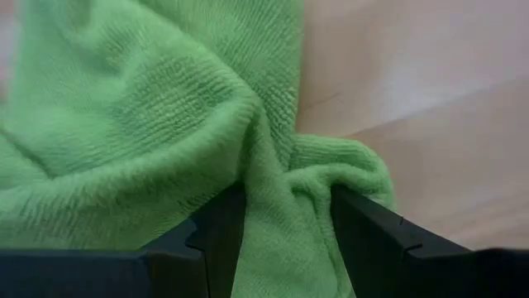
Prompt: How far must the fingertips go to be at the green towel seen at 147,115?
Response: 2.4 in.

